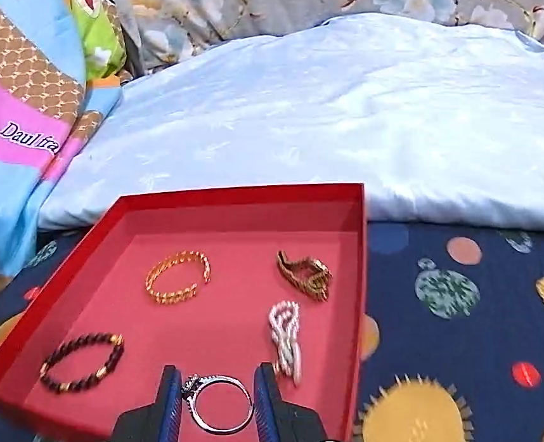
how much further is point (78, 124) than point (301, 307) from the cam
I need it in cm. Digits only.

31.8

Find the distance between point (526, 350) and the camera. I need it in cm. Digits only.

21.6

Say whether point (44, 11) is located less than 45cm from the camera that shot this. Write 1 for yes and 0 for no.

0

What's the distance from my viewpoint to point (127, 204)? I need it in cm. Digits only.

38.1

